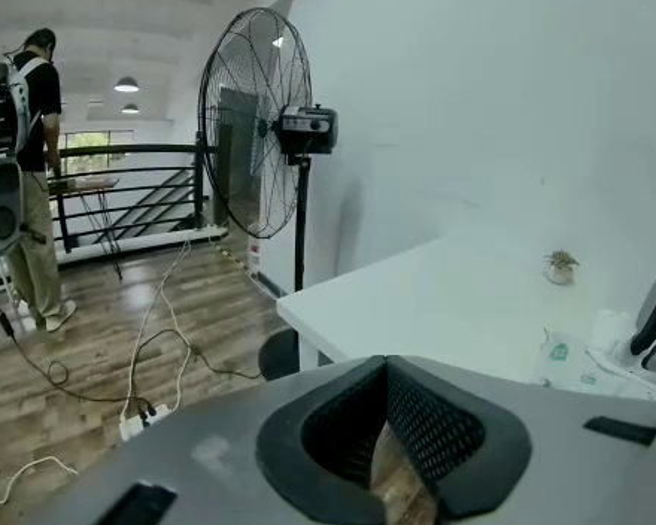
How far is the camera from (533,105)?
36.5cm

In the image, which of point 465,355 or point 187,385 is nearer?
point 465,355

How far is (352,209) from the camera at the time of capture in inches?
36.64

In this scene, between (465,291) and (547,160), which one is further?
(547,160)

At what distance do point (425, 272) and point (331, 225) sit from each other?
686 millimetres

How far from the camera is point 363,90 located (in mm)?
766

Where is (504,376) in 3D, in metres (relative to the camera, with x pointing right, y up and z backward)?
(0.176, -0.125, -0.176)

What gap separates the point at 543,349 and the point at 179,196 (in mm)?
2970

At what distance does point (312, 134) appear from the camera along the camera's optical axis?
2.150 ft

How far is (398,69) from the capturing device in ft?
2.074

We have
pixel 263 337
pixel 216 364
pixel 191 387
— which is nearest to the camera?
pixel 191 387

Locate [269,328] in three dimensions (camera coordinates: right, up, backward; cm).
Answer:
(-34.6, -38.2, -131.1)

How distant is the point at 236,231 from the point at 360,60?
222.1cm

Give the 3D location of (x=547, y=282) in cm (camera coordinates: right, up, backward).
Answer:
(52.8, -6.0, -39.0)

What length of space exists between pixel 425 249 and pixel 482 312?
0.899ft

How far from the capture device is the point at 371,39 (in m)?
0.676

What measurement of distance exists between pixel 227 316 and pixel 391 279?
4.184 ft

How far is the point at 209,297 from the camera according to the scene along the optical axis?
153.5 centimetres

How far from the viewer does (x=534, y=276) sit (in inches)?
16.59

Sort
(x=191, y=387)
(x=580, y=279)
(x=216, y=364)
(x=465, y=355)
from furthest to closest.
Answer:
1. (x=216, y=364)
2. (x=191, y=387)
3. (x=580, y=279)
4. (x=465, y=355)

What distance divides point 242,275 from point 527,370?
1875 millimetres

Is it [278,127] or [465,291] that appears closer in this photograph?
[465,291]

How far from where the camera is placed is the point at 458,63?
0.477 meters
